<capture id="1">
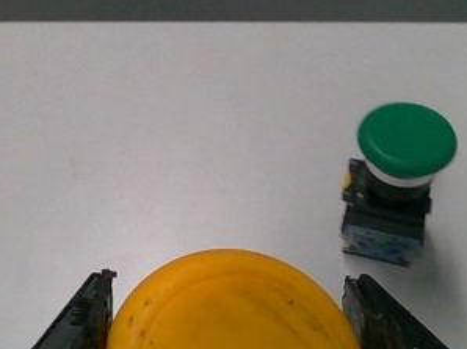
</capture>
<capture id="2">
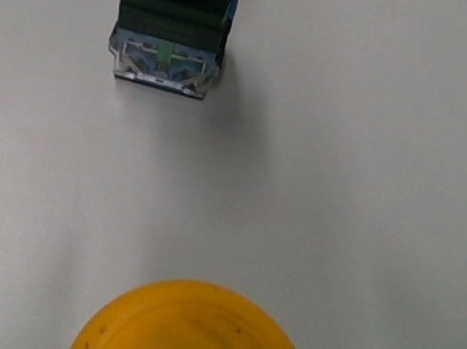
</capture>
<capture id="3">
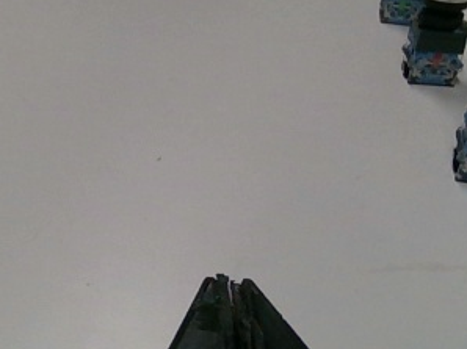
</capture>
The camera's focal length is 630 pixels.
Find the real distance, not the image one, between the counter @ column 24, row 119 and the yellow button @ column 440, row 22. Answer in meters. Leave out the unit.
0.273
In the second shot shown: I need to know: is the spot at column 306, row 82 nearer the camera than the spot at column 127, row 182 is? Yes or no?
no
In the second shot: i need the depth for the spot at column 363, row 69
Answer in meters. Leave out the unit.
0.230
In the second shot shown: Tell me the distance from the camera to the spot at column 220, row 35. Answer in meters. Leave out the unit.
0.184
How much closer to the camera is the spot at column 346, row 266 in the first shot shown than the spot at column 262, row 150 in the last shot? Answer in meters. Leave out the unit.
0.057
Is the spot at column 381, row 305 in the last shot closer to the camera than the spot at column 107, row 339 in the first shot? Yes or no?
no
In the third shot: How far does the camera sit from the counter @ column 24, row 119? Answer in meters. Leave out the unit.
0.371
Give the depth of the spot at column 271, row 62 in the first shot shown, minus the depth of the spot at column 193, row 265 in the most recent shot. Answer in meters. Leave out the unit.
0.124
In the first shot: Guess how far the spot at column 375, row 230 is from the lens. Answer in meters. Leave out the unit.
0.285
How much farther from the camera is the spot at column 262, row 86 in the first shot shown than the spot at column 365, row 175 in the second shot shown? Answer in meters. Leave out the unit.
0.172
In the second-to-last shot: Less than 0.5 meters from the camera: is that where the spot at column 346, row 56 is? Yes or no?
yes
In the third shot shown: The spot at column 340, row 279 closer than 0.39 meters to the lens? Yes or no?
yes
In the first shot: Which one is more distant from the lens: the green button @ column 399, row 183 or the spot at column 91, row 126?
spot at column 91, row 126
